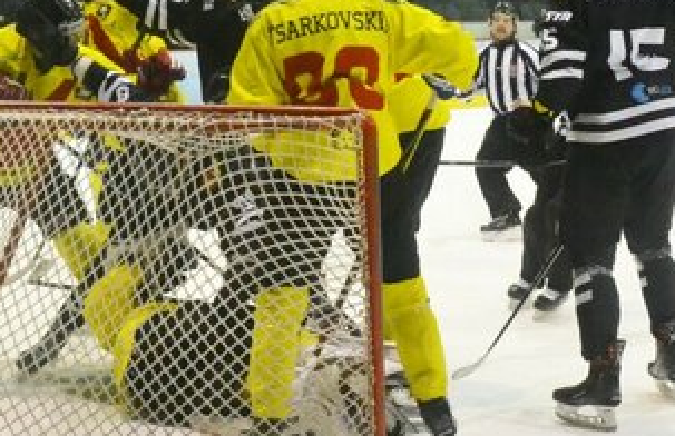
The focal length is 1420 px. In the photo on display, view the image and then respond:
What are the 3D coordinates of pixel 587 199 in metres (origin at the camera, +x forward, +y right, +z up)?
(3.80, 0.67, 0.05)

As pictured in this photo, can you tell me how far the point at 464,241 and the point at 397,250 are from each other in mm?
3547

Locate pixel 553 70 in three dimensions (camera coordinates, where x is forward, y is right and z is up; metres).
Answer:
(3.68, 0.57, 0.39)

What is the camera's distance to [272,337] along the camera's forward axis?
10.7 ft

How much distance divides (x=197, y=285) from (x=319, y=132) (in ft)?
1.95

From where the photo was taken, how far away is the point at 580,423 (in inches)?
149

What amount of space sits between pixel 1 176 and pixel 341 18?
849 millimetres

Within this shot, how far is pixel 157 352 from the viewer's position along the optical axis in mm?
3445

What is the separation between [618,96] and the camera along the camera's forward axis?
3.74 meters

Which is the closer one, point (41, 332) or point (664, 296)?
point (41, 332)

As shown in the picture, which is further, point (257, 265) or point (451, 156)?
point (451, 156)

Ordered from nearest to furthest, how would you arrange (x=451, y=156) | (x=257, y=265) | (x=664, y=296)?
(x=257, y=265)
(x=664, y=296)
(x=451, y=156)

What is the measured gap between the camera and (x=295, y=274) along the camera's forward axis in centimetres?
324

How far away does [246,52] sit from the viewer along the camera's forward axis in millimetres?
3329

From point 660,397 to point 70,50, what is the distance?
197 cm

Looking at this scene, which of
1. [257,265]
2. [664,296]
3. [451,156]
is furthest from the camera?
[451,156]

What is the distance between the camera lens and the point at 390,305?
3461 millimetres

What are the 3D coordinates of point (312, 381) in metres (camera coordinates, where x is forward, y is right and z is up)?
(3.47, -0.06, -0.39)

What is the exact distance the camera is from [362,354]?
11.3ft

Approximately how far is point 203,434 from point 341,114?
34.4 inches

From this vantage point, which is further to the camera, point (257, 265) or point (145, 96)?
point (145, 96)

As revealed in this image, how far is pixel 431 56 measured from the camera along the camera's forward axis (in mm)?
3374

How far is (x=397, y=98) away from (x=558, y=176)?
1691 mm
